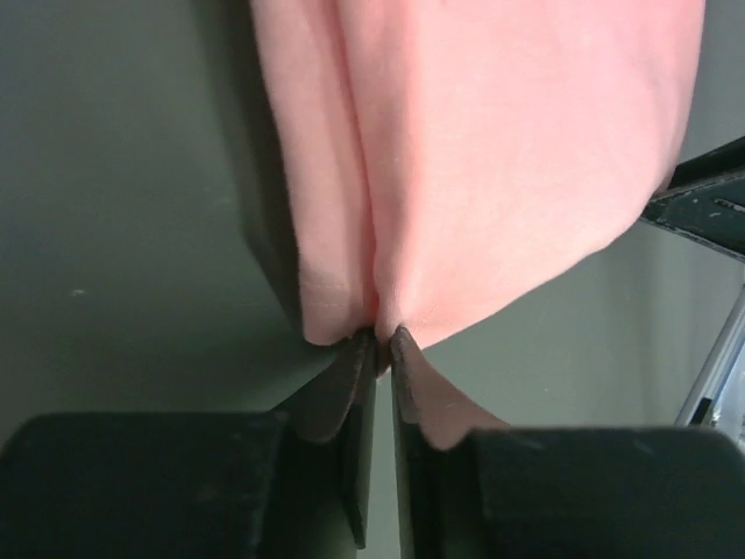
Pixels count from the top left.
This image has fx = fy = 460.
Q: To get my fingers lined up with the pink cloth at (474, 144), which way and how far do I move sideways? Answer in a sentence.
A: Laterally, the pink cloth lies away from the gripper tips by 2.6 centimetres to the right.
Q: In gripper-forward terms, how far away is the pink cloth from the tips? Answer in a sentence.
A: In the gripper's forward direction, the gap from the tips to the pink cloth measures 3.3 centimetres.
